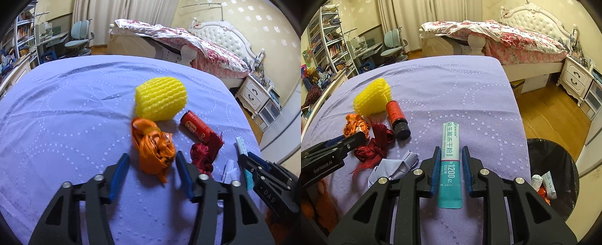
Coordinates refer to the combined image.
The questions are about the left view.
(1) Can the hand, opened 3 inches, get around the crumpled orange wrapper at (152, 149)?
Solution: Yes
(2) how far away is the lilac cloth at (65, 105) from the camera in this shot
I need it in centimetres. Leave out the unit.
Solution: 15.0
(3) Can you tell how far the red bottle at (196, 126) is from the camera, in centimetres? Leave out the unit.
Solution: 14.8
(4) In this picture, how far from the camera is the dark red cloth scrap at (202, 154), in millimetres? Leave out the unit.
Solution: 121
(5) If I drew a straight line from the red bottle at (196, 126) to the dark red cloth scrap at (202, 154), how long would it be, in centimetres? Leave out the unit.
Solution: 4.2
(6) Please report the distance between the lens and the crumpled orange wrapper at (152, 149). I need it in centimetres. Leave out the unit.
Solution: 10.0
